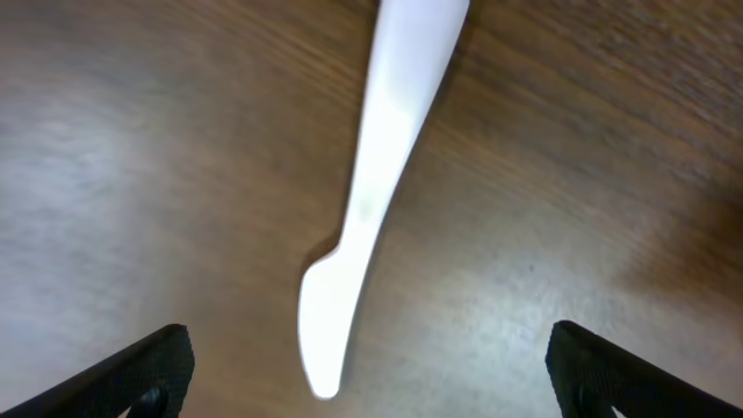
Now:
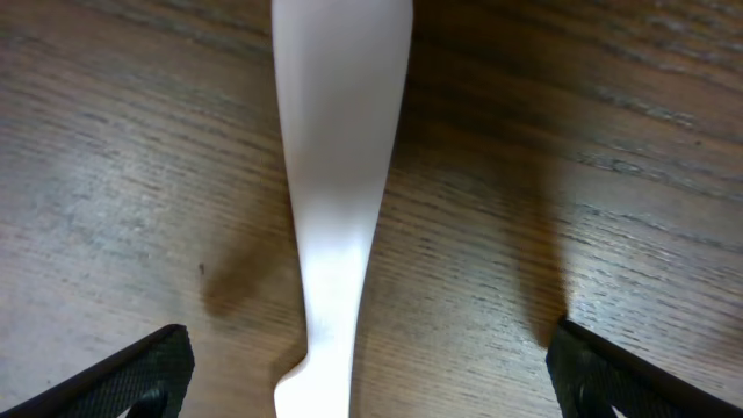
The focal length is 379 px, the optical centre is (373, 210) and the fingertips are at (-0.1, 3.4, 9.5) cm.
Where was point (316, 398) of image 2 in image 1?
[335, 286]
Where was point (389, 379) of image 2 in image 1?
[394, 274]
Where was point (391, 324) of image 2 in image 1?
[406, 227]
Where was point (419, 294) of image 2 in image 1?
[434, 206]
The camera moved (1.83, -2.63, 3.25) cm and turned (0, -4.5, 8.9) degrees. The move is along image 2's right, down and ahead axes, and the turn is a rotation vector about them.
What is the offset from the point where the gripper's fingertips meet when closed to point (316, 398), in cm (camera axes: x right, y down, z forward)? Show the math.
Same point in image 1: (335, 286)
Lens distortion: small
With the camera's turn undone = (335, 286) rotated by (0, 4.5, -8.9) degrees = (377, 288)
Parallax in y = 288 − 398 = -110 px
Pixels from centre = 288 − 210 = 78 px
Depth = (focal length × move down − pixels from centre × move ahead) / parallax = (379 × (-2.63) − 78 × 3.25) / (-110) = (-996.77 − 253.5) / (-110) = -1250.27 / (-110) = 11.4 cm
Right of the camera = (x − centre x) × depth / focal length = (316 − 373) × 11.4 / 379 = -1.7 cm
Down from the camera = (y − centre y) × depth / focal length = (398 − 210) × 11.4 / 379 = 5.7 cm
From the fingertips = (right, down, depth) − fingertips = (-1.7, 5.7, 11.4) − (-0.1, 3.4, 9.5) = (-1.6, 2.3, 1.9) cm
Between the fingers? no
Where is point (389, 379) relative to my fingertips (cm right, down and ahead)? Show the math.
Same point in image 1: (394, 274)
Lens distortion: small
With the camera's turn undone = (394, 274) rotated by (0, 4.5, -8.9) degrees = (434, 268)
Parallax in y = 268 − 379 = -111 px
Pixels from centre = 268 − 210 = 58 px
Depth = (focal length × move down − pixels from centre × move ahead) / parallax = (379 × (-2.63) − 58 × 3.25) / (-111) = (-996.77 − 188.5) / (-111) = -1185.27 / (-111) = 10.7 cm
Right of the camera = (x − centre x) × depth / focal length = (389 − 373) × 10.7 / 379 = 0.5 cm
Down from the camera = (y − centre y) × depth / focal length = (379 − 210) × 10.7 / 379 = 4.8 cm
From the fingertips = (right, down, depth) − fingertips = (0.5, 4.8, 10.7) − (-0.1, 3.4, 9.5) = (0.6, 1.4, 1.2) cm
Between the fingers? maybe
